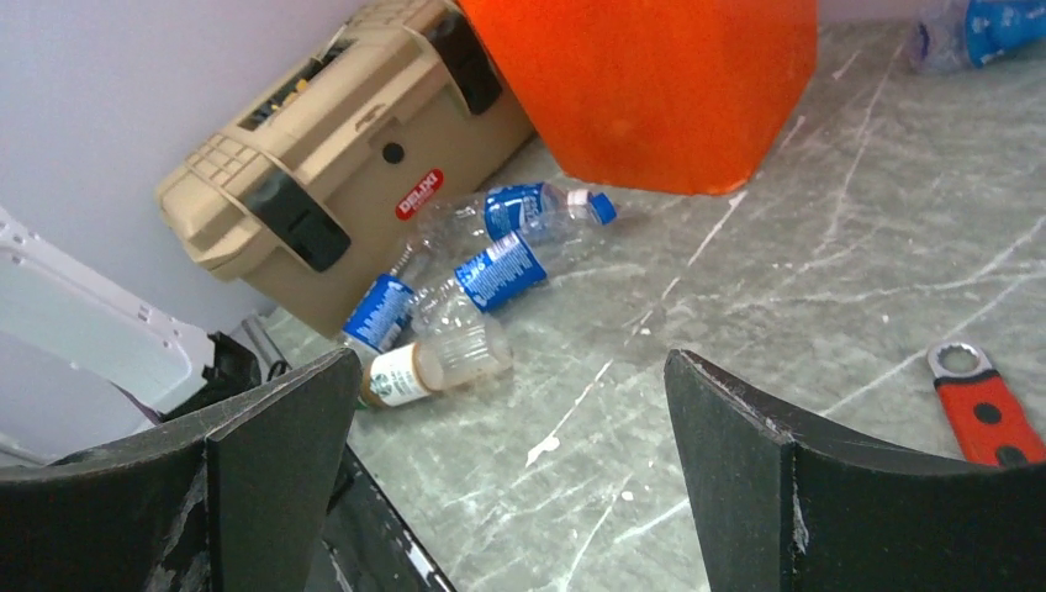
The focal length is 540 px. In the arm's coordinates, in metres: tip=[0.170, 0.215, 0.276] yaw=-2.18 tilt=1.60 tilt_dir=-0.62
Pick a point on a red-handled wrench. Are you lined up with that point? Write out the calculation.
Red-handled wrench: at (1000, 443)
Where the gripper would land, going straight down: (715, 587)
Gap right in the picture ≈ 0.174 m
Gap up in the picture ≈ 0.053 m
Picture right, in the arm's axes = (cos(yaw), sin(yaw)) = (cos(-2.18), sin(-2.18)) = (-0.572, -0.820)
Picture up, in the arm's axes = (-sin(yaw), cos(yaw)) = (0.820, -0.572)
Move = gap right × picture right + gap up × picture up = 0.174 × (-0.572, -0.820) + 0.053 × (0.820, -0.572) = (-0.056, -0.173) m
Target = tip + move = (0.170, 0.215) + (-0.056, -0.173) = (0.114, 0.042) m
Distance to move = √((-0.056)² + (-0.173)²) = 0.182 m
Lined up (within 0.02 m)? 0.182 ≥ 0.02, so no
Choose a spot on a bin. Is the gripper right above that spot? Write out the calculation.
Bin: at (659, 85)
Where the gripper would land, going straight down: (715, 587)
Gap right in the picture ≈ 0.058 m, ignoring height (the point only appears left of the landing spot because of the viewpoint)
Gap up in the picture ≈ 0.344 m
Picture right, in the arm's axes = (cos(yaw), sin(yaw)) = (cos(-2.18), sin(-2.18)) = (-0.572, -0.820)
Picture up, in the arm's axes = (-sin(yaw), cos(yaw)) = (0.820, -0.572)
Move = gap right × picture right + gap up × picture up = 0.058 × (-0.572, -0.820) + 0.344 × (0.820, -0.572) = (0.249, -0.244) m
Target = tip + move = (0.170, 0.215) + (0.249, -0.244) = (0.419, -0.029) m
Distance to move = √(0.249² + (-0.244)²) = 0.349 m
Lined up (within 0.02 m)? 0.349 ≥ 0.02, so no
